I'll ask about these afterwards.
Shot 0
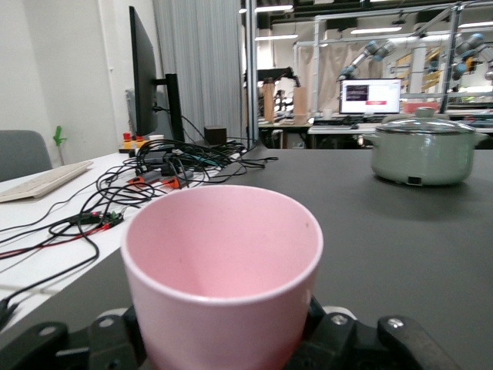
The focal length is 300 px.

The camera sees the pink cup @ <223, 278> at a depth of 14.9 cm.
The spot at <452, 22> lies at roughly 257.0 cm from the camera.
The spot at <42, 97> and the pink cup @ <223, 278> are 278.7 cm apart.
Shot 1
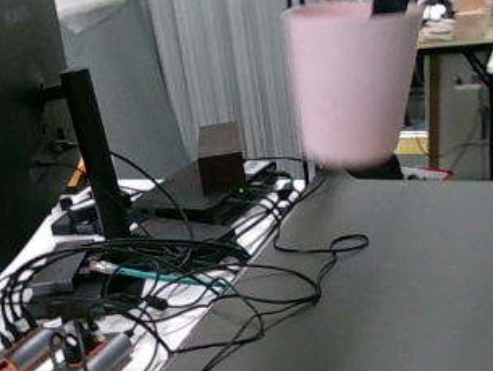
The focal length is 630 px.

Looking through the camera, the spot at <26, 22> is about 87.7 cm away.
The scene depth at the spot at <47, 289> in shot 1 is 88.0 cm.
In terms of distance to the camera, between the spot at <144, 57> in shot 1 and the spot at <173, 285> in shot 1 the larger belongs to the spot at <144, 57> in shot 1.
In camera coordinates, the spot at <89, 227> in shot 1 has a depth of 117.1 cm.
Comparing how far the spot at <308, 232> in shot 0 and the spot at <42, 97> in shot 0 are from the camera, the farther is the spot at <42, 97> in shot 0.
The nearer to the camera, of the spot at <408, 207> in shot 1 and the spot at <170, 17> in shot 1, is the spot at <408, 207> in shot 1.
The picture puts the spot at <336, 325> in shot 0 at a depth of 10.8 cm.
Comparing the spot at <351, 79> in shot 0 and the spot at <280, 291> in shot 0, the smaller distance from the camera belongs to the spot at <280, 291> in shot 0.
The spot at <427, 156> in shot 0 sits 71.8 cm from the camera.
